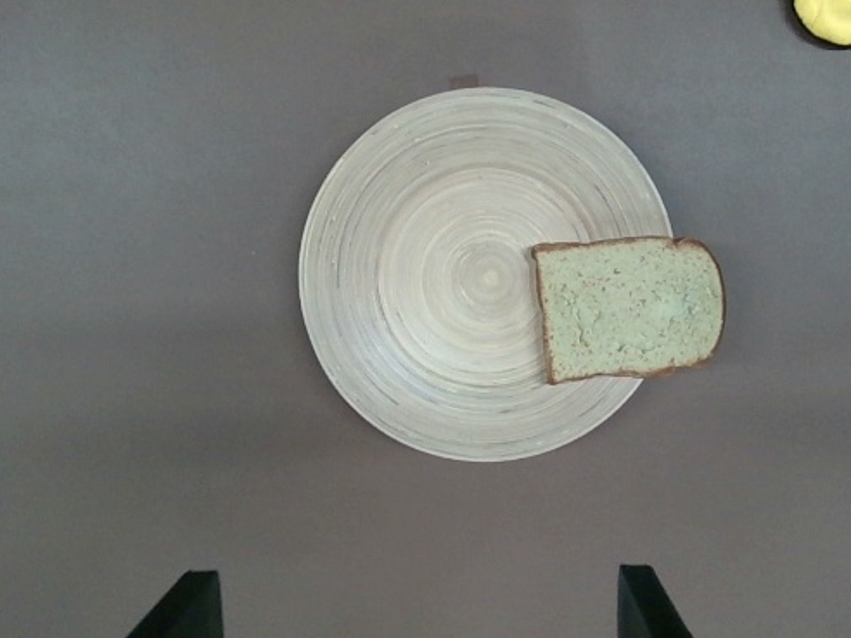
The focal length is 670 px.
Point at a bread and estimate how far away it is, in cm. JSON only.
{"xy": [630, 306], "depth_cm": 52.6}
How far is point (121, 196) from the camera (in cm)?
56.1
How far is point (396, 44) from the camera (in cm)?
54.1
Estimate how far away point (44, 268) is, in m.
0.57
